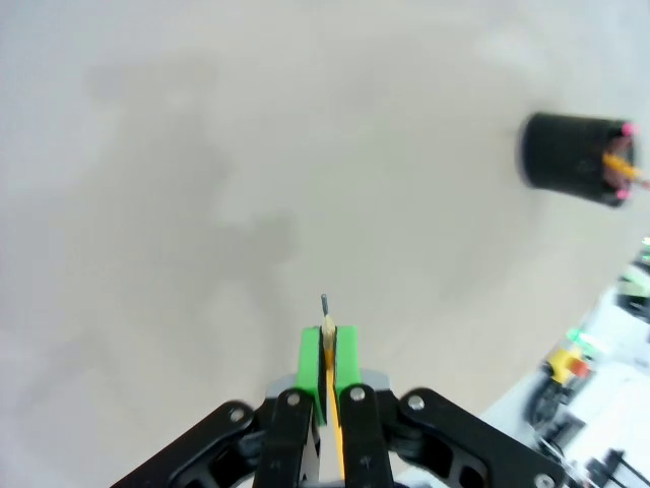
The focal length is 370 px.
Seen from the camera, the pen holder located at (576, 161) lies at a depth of 26 cm.
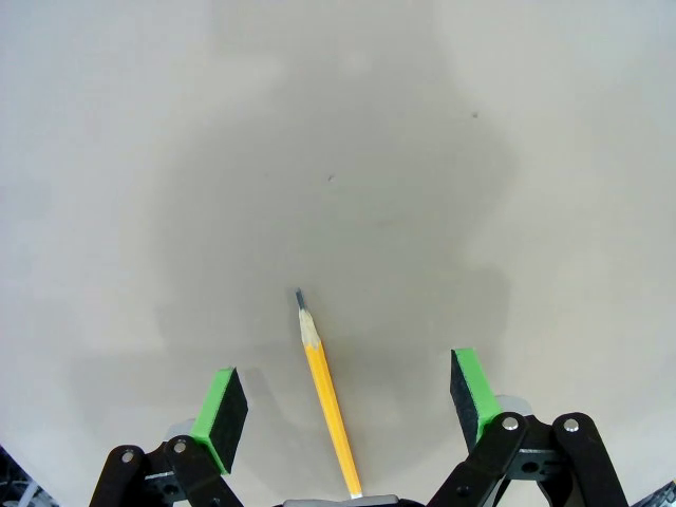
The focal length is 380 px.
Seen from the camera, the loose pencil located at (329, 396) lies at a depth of 17 cm.
